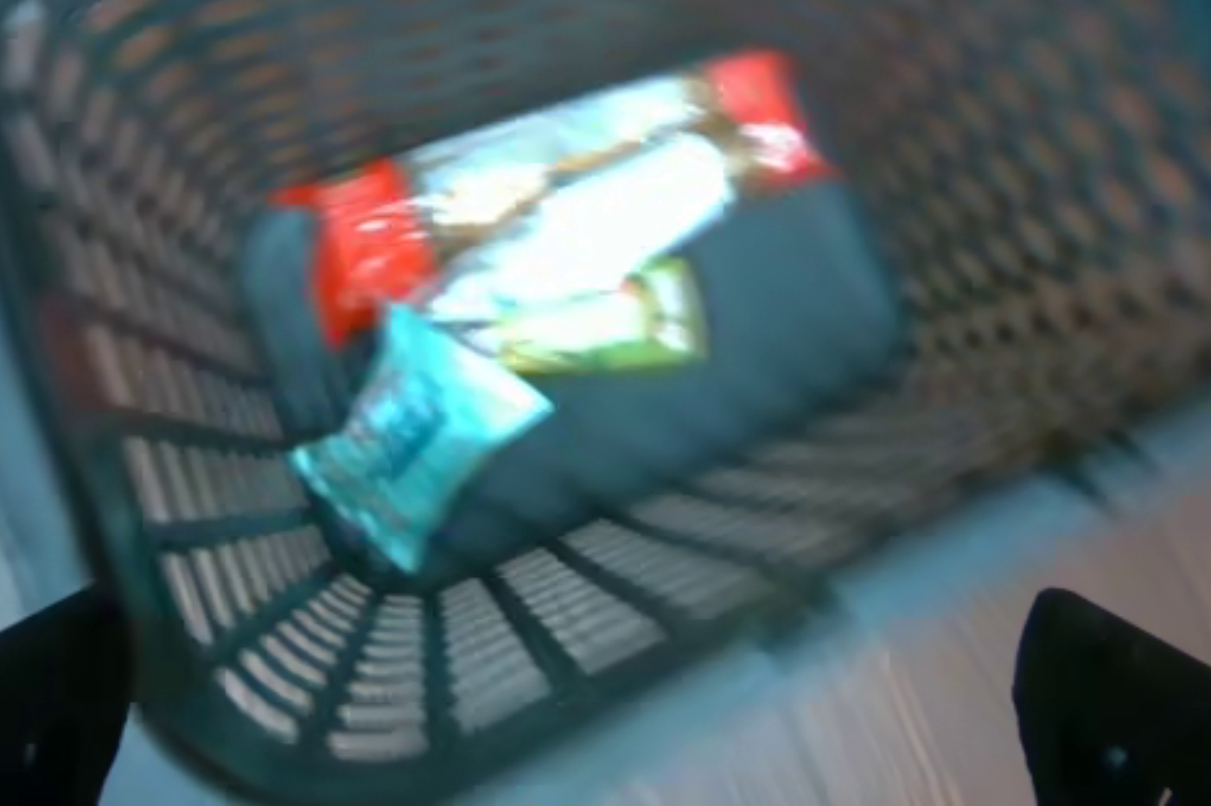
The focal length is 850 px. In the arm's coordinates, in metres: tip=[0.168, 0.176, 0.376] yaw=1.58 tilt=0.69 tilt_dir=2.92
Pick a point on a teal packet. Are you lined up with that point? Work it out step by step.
Teal packet: pixel (444, 405)
Spot straight below the gripper: (428, 547)
Offset right in the picture ≈ 0.002 m
Offset up in the picture ≈ 0.064 m
Picture right, in the arm's axes = (cos(yaw), sin(yaw)) = (cos(1.58), sin(1.58)) = (-0.009, 1.000)
Picture up, in the arm's axes = (-sin(yaw), cos(yaw)) = (-1.000, -0.009)
Move = offset right · picture right + offset up · picture up = 0.002 · (-0.009, 1.000) + 0.064 · (-1.000, -0.009) = (-0.064, 0.001) m
Target = tip + move = (0.168, 0.176) + (-0.064, 0.001) = (0.104, 0.177) m
Length of the move = √((-0.064)² + 0.001²) = 0.064 m
Lined up (within 0.02 m)? 0.064 ≥ 0.02, so no
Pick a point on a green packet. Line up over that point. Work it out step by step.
Green packet: pixel (628, 327)
Spot straight below the gripper: (428, 547)
Offset right in the picture ≈ 0.096 m
Offset up in the picture ≈ 0.112 m
Picture right, in the arm's axes = (cos(yaw), sin(yaw)) = (cos(1.58), sin(1.58)) = (-0.009, 1.000)
Picture up, in the arm's axes = (-sin(yaw), cos(yaw)) = (-1.000, -0.009)
Move = offset right · picture right + offset up · picture up = 0.096 · (-0.009, 1.000) + 0.112 · (-1.000, -0.009) = (-0.113, 0.095) m
Target = tip + move = (0.168, 0.176) + (-0.113, 0.095) = (0.055, 0.271) m
Length of the move = √((-0.113)² + 0.095²) = 0.148 m
Already lined up (within 0.02 m)? 0.148 ≥ 0.02, so no
